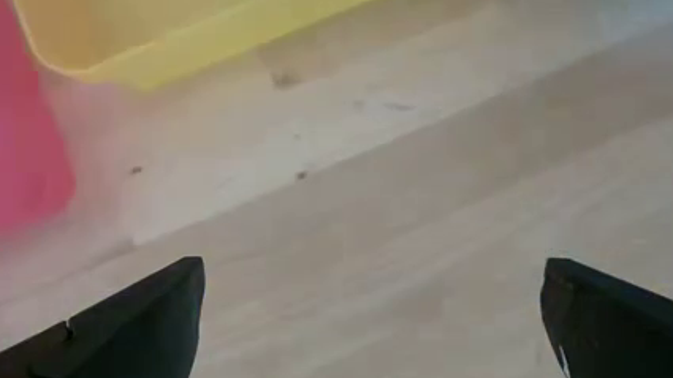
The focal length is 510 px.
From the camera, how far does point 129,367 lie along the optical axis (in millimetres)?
74

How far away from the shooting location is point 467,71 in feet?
0.911

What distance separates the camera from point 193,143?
26.6 cm

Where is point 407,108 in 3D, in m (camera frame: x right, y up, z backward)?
(0.038, 0.043, -0.274)

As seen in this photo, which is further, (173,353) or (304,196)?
(304,196)

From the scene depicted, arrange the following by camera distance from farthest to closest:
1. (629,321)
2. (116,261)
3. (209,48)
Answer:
(116,261), (209,48), (629,321)

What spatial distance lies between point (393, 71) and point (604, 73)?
0.116 m

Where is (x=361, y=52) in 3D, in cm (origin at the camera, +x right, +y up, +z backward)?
(1.3, 7.3, -27.5)

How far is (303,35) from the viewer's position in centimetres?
27.3

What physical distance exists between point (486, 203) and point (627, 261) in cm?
8.2

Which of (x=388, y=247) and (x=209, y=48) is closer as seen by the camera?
(x=209, y=48)

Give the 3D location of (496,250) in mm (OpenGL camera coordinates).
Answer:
(84, -32, -273)

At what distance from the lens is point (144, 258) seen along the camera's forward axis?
0.857 feet

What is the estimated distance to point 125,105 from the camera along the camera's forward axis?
26.5cm

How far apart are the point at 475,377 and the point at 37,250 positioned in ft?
0.774

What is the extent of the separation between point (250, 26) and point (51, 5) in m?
0.095

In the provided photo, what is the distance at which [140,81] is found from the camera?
0.244m

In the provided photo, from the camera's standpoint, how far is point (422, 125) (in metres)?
0.274

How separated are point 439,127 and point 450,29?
54mm

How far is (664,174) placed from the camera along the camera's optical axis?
281 mm

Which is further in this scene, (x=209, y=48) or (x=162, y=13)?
(x=162, y=13)

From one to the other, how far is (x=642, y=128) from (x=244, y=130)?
0.215 meters

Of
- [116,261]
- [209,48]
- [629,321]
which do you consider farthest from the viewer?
[116,261]
